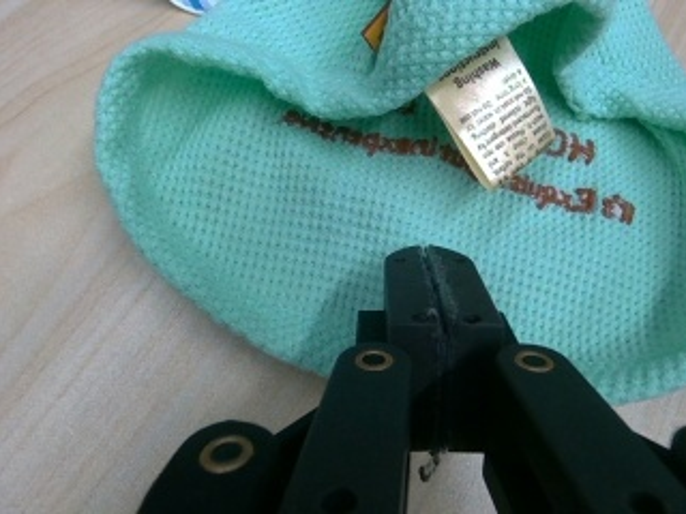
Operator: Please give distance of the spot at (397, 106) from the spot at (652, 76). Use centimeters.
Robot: 8.2
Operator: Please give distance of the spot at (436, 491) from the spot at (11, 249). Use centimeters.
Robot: 11.1
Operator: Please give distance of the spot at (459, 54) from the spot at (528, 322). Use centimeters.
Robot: 6.7
